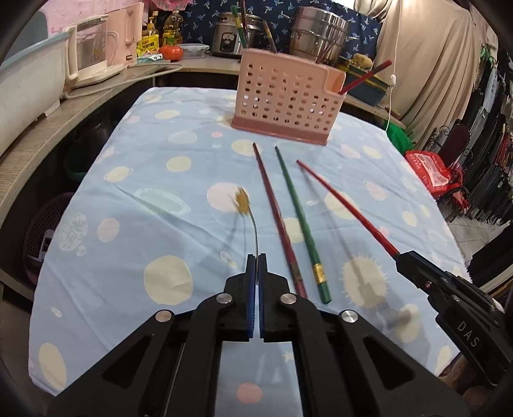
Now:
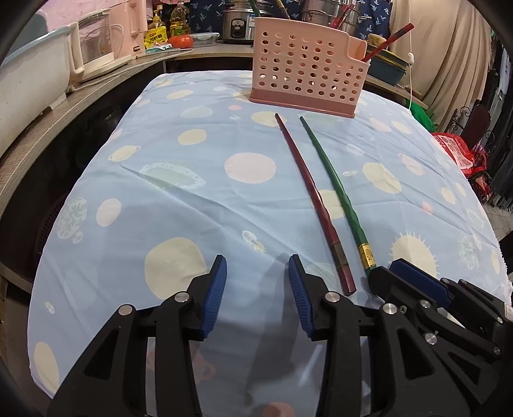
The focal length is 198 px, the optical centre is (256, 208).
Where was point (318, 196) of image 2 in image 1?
[282, 224]
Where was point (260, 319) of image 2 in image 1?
hidden
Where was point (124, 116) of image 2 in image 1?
[115, 132]
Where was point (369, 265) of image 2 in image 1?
[321, 281]
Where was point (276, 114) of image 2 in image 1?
[254, 144]
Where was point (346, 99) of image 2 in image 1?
[319, 129]
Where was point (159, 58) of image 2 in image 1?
[150, 72]
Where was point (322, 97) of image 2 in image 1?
[297, 126]
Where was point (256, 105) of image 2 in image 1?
[237, 132]
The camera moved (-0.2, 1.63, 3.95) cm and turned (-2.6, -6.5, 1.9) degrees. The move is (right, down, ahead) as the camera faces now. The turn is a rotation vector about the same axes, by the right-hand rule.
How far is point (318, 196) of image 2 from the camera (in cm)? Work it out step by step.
In image 1: (282, 224)
Lens distortion: small
Corrected for the turn = (282, 224) rotated by (2.6, 6.5, -1.9) degrees = (306, 214)
Disparity in y = 214 - 196 = 18 px
Pixels from centre = 214 - 208 = 6 px
Depth = (focal length * move down - pixels from centre * move ahead) / disparity = (198 * 1.63 - 6 * 3.95) / 18 = (322.74 - 23.7) / 18 = 299.04 / 18 = 16.6 cm
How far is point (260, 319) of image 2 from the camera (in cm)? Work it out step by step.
In image 1: hidden, so can't triangulate
Depth by eye: about 10.6 cm
